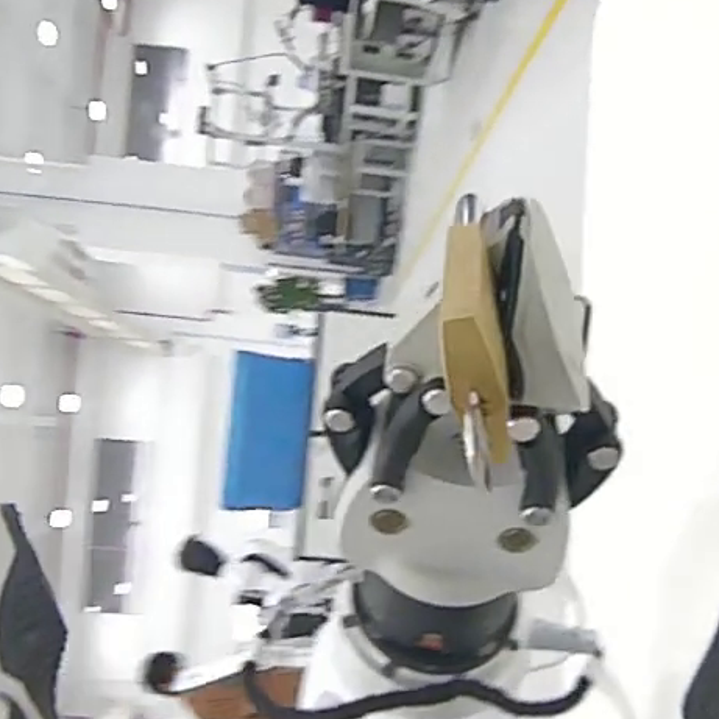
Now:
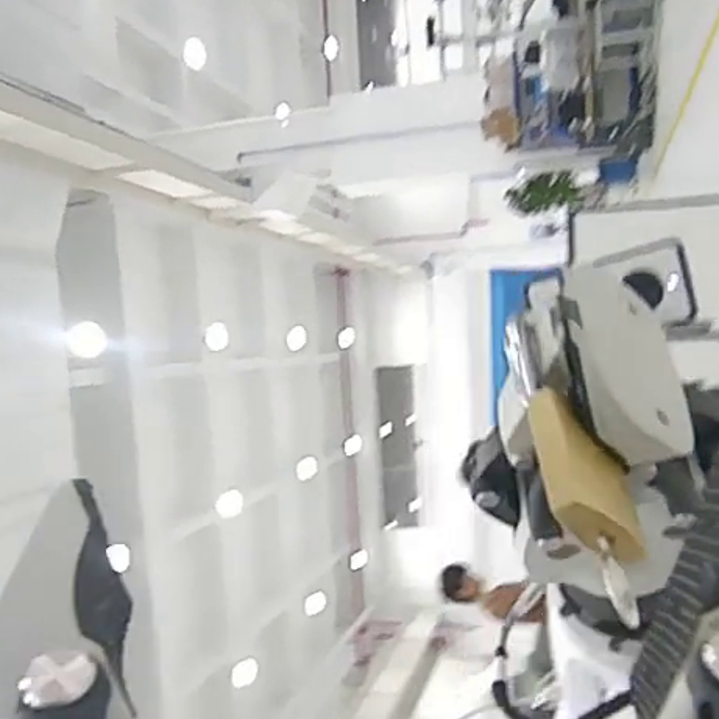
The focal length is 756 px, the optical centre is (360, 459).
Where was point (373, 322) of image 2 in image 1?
[102, 391]
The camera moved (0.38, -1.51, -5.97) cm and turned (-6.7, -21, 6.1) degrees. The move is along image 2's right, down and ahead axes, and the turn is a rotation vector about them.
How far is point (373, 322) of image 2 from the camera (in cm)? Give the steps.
Same point in image 1: (102, 391)
Lens distortion: small
Corrected for the turn = (102, 391) rotated by (6.7, 21, -6.1) degrees = (377, 318)
Shift in x = 377 − 373 = 4 px, too small to triangulate
Depth by eye ≈ 838.2 cm
